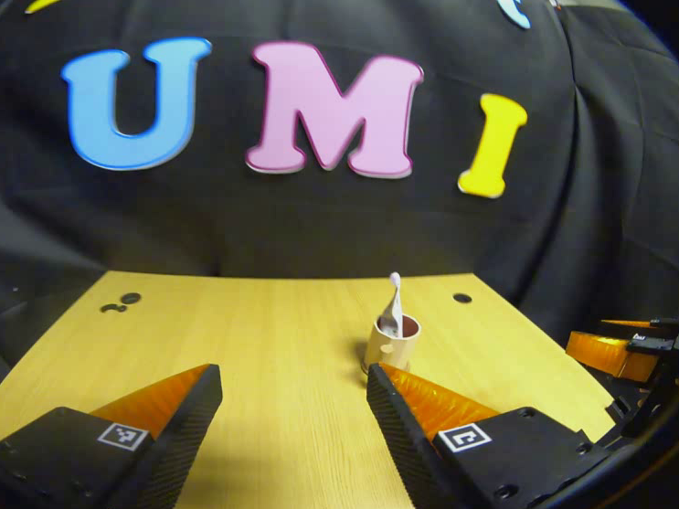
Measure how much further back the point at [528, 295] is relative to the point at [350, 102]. ~14.4 inches.
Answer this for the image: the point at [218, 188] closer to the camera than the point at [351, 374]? No.
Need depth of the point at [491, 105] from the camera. ~22.1 inches.
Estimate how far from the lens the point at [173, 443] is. ~2.6 inches.
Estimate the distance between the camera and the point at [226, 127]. ~18.9 inches.
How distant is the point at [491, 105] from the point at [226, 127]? ~24.4 inches.
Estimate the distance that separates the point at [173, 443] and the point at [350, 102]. ~24.1 inches.
